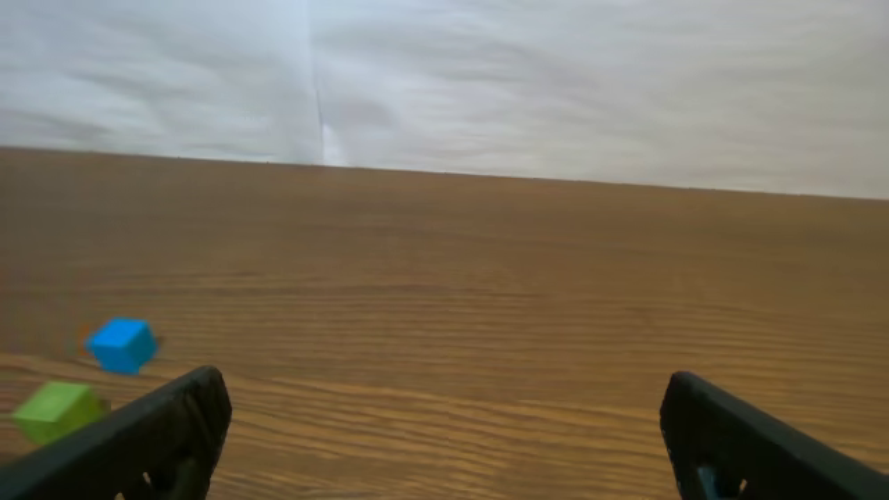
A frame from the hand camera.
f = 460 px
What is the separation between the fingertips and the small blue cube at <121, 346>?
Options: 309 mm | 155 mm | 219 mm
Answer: 309 mm
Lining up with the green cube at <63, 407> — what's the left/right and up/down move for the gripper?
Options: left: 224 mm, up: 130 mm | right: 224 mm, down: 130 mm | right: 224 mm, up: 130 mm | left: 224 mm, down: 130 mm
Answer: left: 224 mm, down: 130 mm
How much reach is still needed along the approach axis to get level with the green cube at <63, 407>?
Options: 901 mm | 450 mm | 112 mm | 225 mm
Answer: 112 mm
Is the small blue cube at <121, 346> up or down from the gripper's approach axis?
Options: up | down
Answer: down
